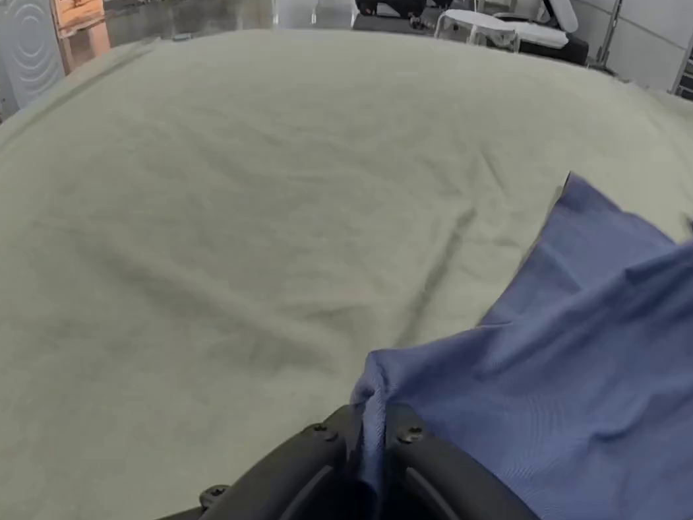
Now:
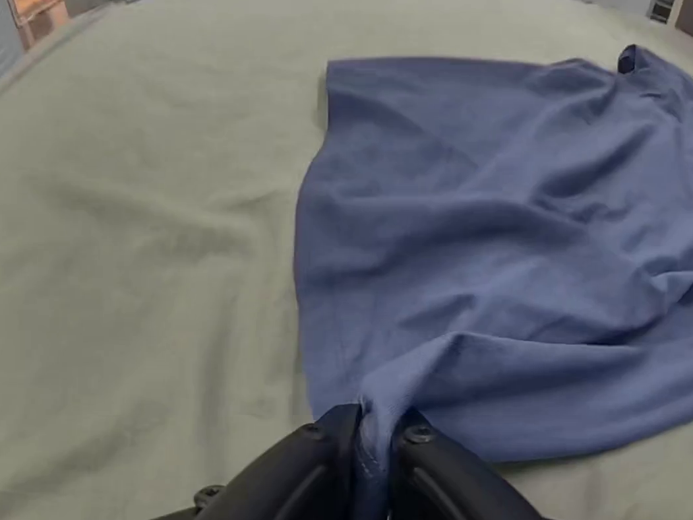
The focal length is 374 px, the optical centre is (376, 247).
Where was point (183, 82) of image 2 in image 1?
[234, 150]
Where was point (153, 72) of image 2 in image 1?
[201, 131]
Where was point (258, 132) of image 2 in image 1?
[320, 228]
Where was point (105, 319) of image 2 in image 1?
[155, 429]
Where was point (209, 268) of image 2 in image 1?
[273, 388]
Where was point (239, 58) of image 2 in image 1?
[293, 130]
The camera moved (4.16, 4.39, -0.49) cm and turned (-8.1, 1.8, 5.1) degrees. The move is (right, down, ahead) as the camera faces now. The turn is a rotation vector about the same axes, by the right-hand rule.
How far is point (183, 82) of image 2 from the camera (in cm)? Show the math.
Match in image 1: (234, 150)
Lens distortion: too large to triangulate
Depth ~ 36.0 cm
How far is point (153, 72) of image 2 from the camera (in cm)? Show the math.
Match in image 1: (201, 131)
Lens distortion: too large to triangulate
Depth ~ 38.3 cm
